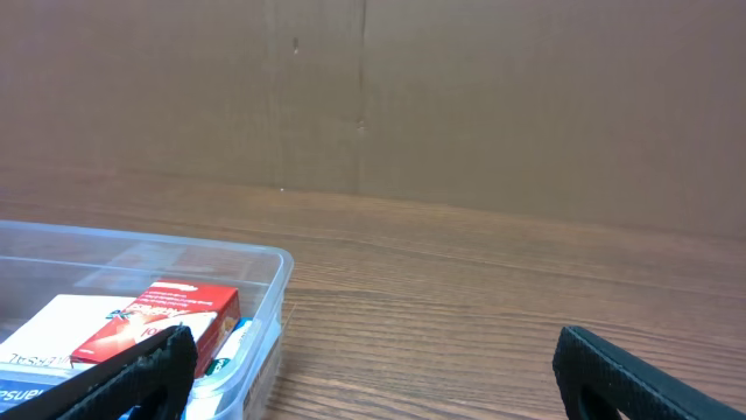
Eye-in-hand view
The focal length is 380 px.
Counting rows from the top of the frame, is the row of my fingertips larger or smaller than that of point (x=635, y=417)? The row number is smaller for the fingertips.
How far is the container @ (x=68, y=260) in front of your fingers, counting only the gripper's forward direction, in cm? 19.2 centimetres along the approach axis.
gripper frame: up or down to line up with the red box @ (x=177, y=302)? It's down in the gripper's frame.
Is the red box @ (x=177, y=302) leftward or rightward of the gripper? Left, no doubt.
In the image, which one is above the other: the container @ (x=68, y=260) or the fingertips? In the image, the container @ (x=68, y=260) is above the fingertips.
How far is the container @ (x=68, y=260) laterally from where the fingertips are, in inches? 10.0 inches left.
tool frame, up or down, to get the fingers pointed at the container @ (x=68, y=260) It's down in the gripper's frame.
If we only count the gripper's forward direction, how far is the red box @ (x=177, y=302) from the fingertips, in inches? Approximately 6.0 inches.
